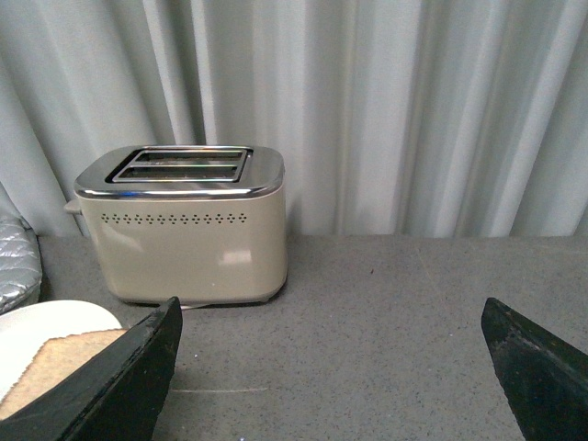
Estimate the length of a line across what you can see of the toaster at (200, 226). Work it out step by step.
Actual size ≈ 23.8 cm
Opposite edges: (87, 226), (284, 226)
Apparent size = 284 − 87 = 197 px
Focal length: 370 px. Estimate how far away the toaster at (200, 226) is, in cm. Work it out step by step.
Distance = focal length × actual size / apparent size = 370 × 23.8 / 197 = 44.7 cm
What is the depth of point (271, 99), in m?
0.589
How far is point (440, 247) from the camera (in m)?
0.640
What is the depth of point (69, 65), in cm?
52.2
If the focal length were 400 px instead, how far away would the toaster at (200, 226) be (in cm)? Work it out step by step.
Distance = focal length × actual size / apparent size = 400 × 23.8 / 197 = 48.3 cm
